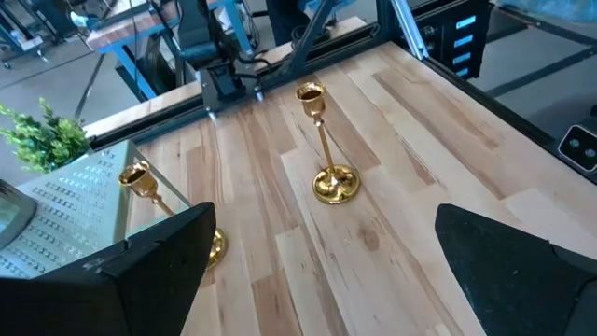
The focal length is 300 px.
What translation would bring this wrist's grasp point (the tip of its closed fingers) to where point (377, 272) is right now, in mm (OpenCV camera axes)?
(75, 93, 225)

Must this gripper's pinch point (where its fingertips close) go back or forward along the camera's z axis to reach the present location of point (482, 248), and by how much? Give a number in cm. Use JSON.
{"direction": "back", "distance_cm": 2.6}

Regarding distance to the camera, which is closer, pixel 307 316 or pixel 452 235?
pixel 452 235

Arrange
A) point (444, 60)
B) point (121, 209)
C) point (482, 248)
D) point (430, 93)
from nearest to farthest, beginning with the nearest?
point (482, 248)
point (121, 209)
point (430, 93)
point (444, 60)

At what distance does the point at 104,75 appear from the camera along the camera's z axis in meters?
3.416

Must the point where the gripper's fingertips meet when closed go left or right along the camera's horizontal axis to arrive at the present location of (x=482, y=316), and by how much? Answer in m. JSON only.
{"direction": "right", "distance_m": 0.041}

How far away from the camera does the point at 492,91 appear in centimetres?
173.1

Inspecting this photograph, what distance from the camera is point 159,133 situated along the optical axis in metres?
0.648

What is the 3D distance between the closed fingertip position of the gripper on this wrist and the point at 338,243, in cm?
27.3

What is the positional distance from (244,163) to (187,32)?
0.849ft

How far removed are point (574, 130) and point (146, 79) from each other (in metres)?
1.725

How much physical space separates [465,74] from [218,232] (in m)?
0.720

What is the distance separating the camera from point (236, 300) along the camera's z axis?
0.356m

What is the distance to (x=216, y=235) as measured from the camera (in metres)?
0.418

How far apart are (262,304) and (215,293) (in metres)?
0.066

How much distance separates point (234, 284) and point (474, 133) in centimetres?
38.6

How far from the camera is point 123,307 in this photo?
2.39 inches

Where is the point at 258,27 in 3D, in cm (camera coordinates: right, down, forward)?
(-40.9, -141.1, 296.1)

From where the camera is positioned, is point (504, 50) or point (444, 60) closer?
point (444, 60)

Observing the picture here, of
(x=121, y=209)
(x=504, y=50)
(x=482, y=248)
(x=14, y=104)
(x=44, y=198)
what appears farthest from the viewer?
(x=14, y=104)

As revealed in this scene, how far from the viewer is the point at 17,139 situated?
1.580 ft

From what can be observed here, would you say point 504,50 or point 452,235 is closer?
point 452,235

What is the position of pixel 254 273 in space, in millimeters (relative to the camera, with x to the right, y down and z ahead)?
(-57, 126, 374)

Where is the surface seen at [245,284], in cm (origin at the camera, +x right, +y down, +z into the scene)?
(-6.7, 13.8, 36.7)

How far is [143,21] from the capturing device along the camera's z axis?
1.410 m

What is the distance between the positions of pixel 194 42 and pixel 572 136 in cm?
57.0

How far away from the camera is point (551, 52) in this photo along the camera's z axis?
183.0 cm
